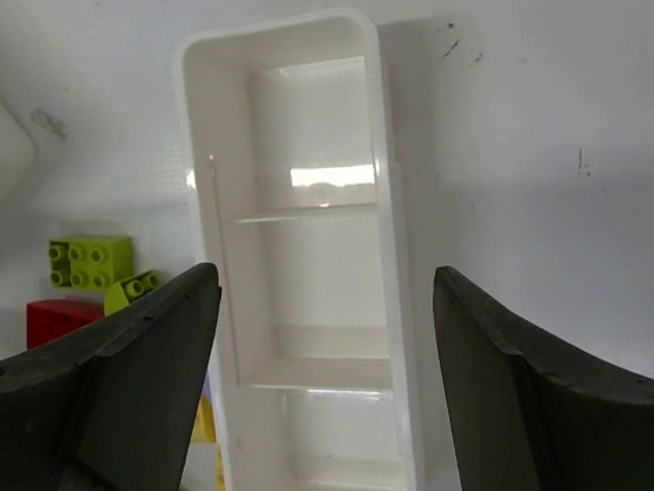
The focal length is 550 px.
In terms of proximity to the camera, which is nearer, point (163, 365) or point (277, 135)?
point (163, 365)

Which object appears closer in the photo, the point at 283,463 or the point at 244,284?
the point at 244,284

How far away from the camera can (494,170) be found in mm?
273

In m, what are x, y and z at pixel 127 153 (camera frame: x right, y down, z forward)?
(-0.123, -0.057, 0.338)

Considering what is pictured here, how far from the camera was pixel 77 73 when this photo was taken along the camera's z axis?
1.111ft

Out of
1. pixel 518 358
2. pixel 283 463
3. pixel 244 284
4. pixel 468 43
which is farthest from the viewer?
pixel 283 463

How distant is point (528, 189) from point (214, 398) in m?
0.187

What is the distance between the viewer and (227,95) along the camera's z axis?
283 millimetres

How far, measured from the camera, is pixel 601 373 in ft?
0.252

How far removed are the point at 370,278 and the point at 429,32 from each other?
133 millimetres

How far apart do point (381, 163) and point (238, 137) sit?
100mm

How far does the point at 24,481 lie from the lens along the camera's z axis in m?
0.065

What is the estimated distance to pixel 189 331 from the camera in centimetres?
12.4

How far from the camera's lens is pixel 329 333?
1.026 feet

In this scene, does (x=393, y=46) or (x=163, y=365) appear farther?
(x=393, y=46)

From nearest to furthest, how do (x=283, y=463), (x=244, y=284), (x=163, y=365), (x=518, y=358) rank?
(x=518, y=358), (x=163, y=365), (x=244, y=284), (x=283, y=463)

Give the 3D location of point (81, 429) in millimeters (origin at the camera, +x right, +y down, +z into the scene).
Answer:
(-33, 25, 77)

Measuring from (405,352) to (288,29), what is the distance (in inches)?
5.98

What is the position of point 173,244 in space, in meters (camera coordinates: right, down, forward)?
(-0.094, -0.001, 0.339)

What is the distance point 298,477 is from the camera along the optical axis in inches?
13.36

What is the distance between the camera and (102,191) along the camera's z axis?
34.8cm

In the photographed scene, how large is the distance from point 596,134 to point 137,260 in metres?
0.274

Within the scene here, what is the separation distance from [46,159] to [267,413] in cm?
21.7
